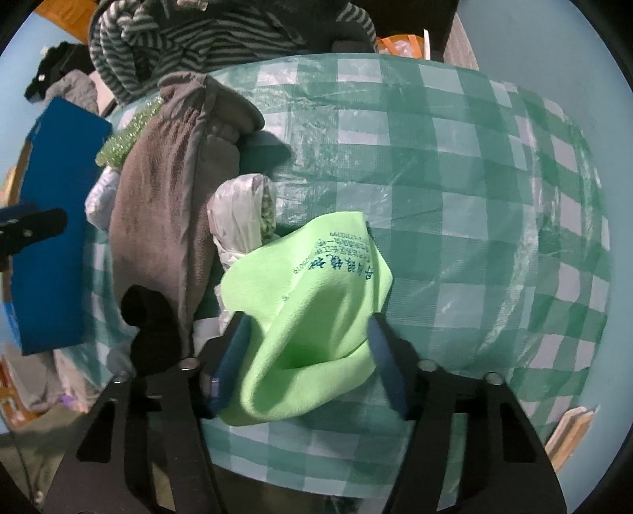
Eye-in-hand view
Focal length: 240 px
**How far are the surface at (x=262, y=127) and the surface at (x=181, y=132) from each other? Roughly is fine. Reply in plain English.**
My estimate is 2 inches.

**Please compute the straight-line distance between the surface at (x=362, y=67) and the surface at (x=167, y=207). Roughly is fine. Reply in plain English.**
Just about 7 inches.

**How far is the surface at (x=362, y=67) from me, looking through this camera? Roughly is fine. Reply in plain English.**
6 inches, roughly.

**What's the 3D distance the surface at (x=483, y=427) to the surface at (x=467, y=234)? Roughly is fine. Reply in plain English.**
That's roughly 5 inches.

